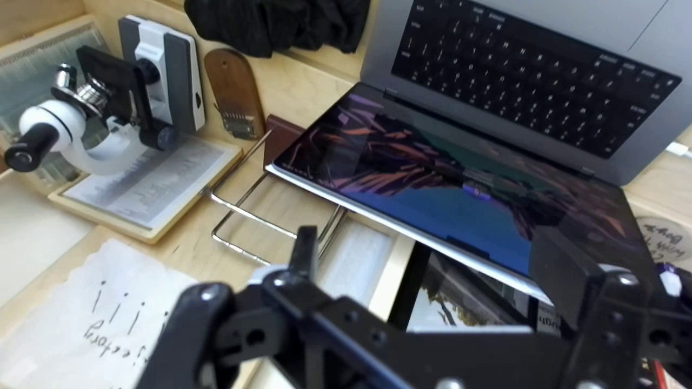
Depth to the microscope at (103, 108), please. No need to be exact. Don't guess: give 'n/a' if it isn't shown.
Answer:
0.52m
